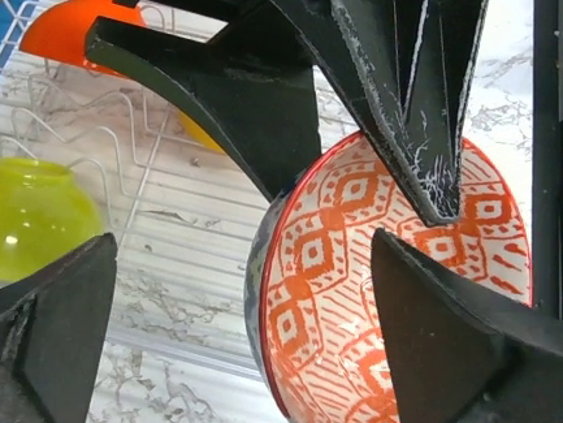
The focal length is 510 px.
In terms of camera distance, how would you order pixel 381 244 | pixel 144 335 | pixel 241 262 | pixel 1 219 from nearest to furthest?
pixel 381 244 → pixel 1 219 → pixel 144 335 → pixel 241 262

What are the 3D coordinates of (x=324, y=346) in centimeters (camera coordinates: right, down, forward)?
(1.5, 4.9, 19.0)

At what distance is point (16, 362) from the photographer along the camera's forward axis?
84 mm

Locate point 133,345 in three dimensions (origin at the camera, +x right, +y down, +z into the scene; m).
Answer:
(-0.114, 0.102, 0.390)

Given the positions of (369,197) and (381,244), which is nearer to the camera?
(381,244)

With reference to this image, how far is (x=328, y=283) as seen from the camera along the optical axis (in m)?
0.201

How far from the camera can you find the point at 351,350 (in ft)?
0.634

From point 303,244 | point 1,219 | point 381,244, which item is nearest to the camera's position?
point 381,244

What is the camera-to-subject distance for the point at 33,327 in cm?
9.0

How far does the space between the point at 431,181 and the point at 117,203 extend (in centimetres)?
32.6

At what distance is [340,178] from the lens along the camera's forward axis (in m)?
0.195

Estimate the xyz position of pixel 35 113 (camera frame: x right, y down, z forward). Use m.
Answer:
(-0.226, -0.089, 0.450)

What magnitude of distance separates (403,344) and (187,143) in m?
0.363

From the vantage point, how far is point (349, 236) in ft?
0.679

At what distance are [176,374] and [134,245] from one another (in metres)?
0.108

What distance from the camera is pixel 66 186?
0.327 metres

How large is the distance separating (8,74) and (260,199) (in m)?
0.269

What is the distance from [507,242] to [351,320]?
0.211 ft

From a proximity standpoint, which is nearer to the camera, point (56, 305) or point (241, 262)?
point (56, 305)

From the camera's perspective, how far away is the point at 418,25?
6.11 inches

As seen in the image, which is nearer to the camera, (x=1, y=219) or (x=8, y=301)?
(x=8, y=301)

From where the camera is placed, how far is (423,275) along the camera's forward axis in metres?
0.110

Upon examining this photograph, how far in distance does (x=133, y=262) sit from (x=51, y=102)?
17.5 cm
